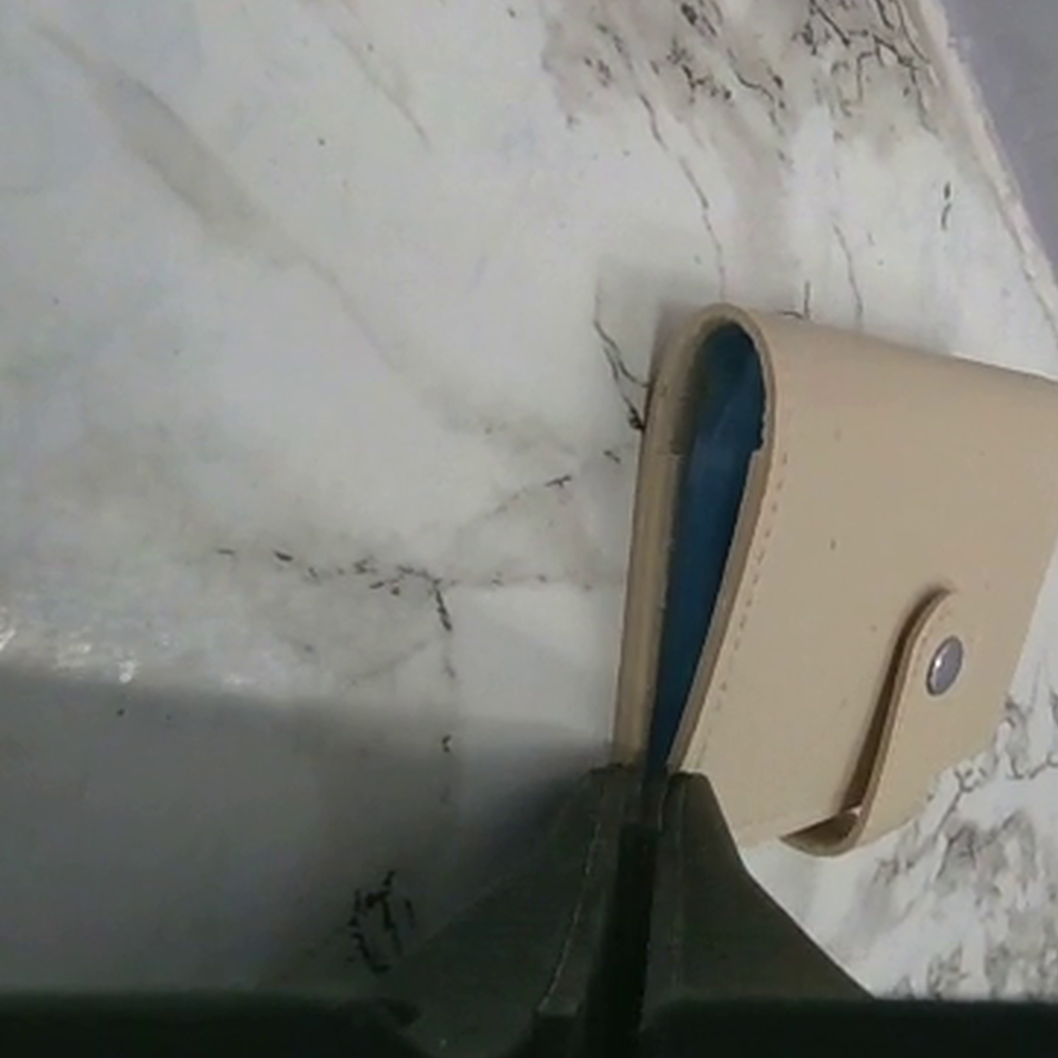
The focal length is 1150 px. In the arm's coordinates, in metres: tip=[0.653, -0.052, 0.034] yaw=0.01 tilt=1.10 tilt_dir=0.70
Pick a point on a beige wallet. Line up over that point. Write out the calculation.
Beige wallet: pixel (902, 491)
Where the gripper would land: (600, 785)
Error right in the picture ≈ 0.039 m
Error up in the picture ≈ 0.037 m
Picture right, in the arm's axes = (cos(yaw), sin(yaw)) = (cos(0.01), sin(0.01)) = (1.000, 0.010)
Picture up, in the arm's axes = (-sin(yaw), cos(yaw)) = (-0.010, 1.000)
Move = error right · picture right + error up · picture up = 0.039 · (1.000, 0.010) + 0.037 · (-0.010, 1.000) = (0.039, 0.037) m
Target = tip + move = (0.653, -0.052) + (0.039, 0.037) = (0.692, -0.015) m
Length of the move = √(0.039² + 0.037²) = 0.054 m
Already lined up (within 0.02 m)? 0.054 ≥ 0.02, so no
